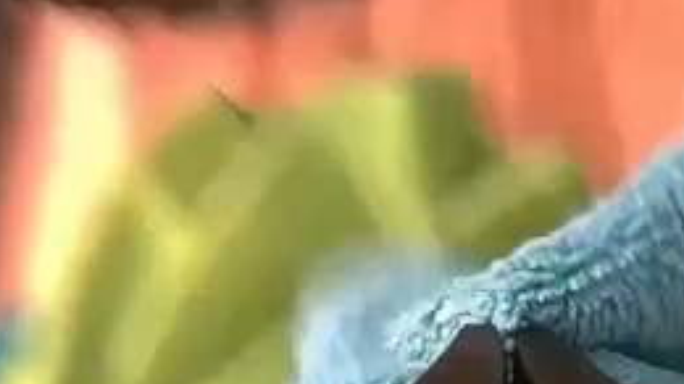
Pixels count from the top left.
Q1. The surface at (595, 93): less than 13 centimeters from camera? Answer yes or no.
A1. no

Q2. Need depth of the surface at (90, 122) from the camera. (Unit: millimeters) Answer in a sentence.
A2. In camera coordinates, the surface at (90, 122) has a depth of 400 millimeters.

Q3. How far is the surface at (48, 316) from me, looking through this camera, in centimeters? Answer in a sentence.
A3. The z-distance from the camera to the surface at (48, 316) is 27.7 centimeters.

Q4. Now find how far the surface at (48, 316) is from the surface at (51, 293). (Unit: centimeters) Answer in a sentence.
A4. From the surface at (51, 293) to the surface at (48, 316) it is 0.9 centimeters.

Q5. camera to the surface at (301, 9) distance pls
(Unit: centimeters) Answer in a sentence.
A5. Relative to the camera, the surface at (301, 9) sits at a depth of 38.2 centimeters.

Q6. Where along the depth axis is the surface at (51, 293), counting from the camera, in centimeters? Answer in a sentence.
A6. Seen from the camera, the surface at (51, 293) lies at a depth of 28.2 centimeters.

